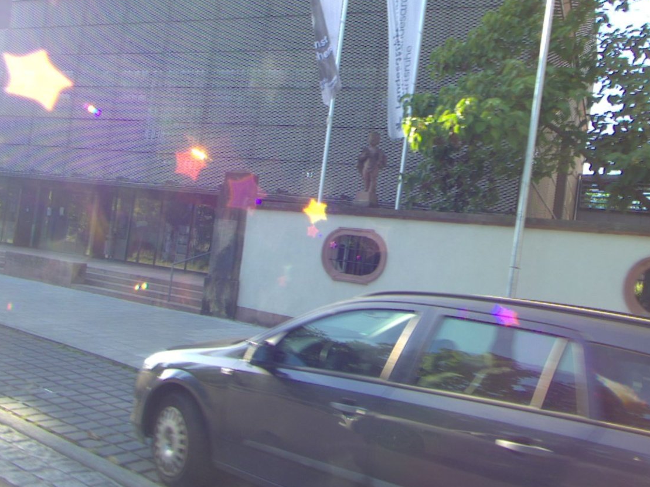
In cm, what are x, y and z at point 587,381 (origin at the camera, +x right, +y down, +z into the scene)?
(118, 60, 247)

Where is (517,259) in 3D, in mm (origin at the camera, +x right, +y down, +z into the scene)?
(2924, 224, 8497)

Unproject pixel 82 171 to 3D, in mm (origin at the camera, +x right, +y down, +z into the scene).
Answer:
(-8634, -2461, 22044)

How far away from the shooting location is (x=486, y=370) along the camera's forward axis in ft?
11.3

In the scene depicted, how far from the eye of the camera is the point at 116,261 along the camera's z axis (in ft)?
72.0

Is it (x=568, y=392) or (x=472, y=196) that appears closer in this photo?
(x=568, y=392)

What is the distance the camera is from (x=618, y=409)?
2.39 meters

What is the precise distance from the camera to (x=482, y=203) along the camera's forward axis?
41.0 ft

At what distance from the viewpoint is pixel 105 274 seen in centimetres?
1648

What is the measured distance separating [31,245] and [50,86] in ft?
19.4

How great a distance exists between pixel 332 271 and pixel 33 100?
689 inches

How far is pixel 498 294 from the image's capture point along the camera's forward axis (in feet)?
29.4

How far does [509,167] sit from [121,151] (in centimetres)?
1435

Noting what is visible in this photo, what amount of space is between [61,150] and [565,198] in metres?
20.3

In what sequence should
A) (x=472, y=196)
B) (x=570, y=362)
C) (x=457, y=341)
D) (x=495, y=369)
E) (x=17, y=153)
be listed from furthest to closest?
(x=17, y=153) → (x=472, y=196) → (x=495, y=369) → (x=457, y=341) → (x=570, y=362)

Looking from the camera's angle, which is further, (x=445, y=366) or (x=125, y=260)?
(x=125, y=260)

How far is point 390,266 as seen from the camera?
1026 cm

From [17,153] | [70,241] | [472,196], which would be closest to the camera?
[472,196]

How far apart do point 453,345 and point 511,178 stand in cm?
1050

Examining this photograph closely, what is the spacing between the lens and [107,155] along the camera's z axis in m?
21.5

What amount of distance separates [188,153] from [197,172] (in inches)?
30.0

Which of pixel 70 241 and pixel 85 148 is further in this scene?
pixel 70 241

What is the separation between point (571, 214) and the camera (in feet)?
93.7
